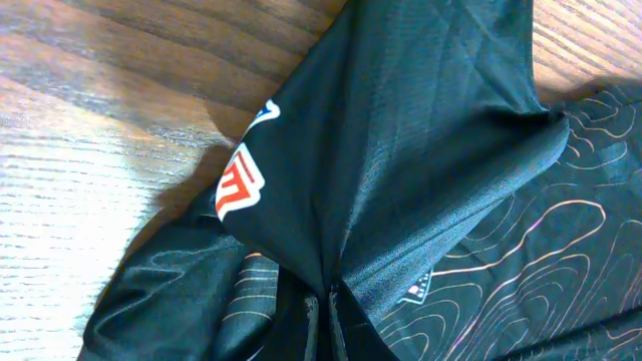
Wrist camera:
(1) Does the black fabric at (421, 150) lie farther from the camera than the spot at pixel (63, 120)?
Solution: Yes
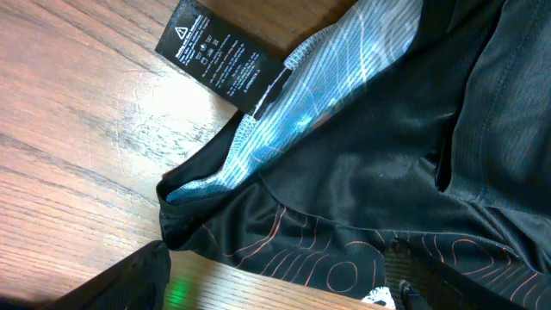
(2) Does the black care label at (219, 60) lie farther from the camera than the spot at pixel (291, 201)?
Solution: No
